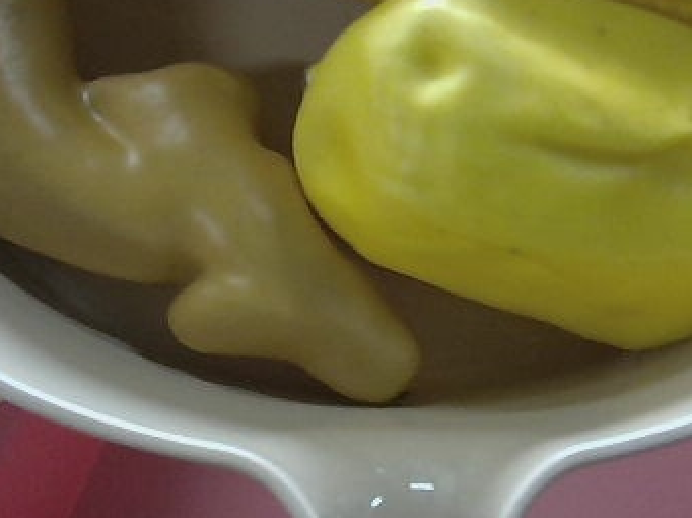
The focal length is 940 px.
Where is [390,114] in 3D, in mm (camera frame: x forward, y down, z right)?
(147, -22, 7)

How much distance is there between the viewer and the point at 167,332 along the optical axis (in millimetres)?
176

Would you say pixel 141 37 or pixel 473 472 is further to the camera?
pixel 141 37

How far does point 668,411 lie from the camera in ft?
0.473

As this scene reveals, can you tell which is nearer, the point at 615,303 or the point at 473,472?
the point at 473,472

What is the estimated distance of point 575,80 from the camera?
147mm

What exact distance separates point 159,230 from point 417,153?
0.154ft

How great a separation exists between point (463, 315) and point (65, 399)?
0.075 meters

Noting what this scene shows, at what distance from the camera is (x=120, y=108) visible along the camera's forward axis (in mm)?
166

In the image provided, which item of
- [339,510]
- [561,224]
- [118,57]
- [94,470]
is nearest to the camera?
[339,510]

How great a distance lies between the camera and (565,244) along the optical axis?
0.148 m

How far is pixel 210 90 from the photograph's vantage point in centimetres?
16.7

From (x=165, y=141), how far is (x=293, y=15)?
0.135 feet

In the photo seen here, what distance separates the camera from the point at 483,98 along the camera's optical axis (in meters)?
0.145

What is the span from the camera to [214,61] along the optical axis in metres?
0.190

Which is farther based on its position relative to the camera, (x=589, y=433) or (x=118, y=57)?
(x=118, y=57)

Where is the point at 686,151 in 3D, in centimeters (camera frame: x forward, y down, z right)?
(14.8, -1.6, 5.2)

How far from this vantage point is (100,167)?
0.535 feet

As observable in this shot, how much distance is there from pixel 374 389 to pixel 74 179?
6.3 centimetres

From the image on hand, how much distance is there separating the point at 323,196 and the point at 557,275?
4.1cm

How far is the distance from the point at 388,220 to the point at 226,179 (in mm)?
30

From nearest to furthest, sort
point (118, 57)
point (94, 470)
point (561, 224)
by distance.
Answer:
point (561, 224) < point (118, 57) < point (94, 470)

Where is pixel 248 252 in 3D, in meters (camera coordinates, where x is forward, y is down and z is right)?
(0.160, -0.001, -0.017)
